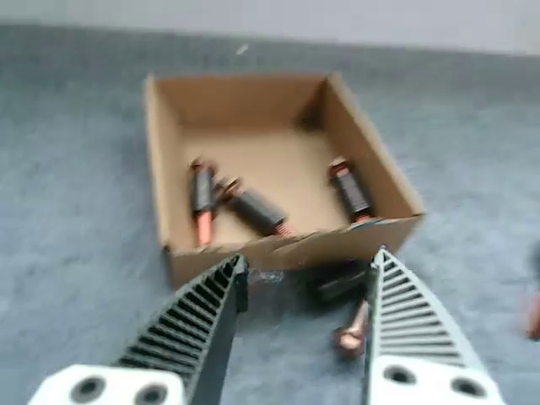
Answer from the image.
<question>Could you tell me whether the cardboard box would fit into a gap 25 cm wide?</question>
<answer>Yes.</answer>
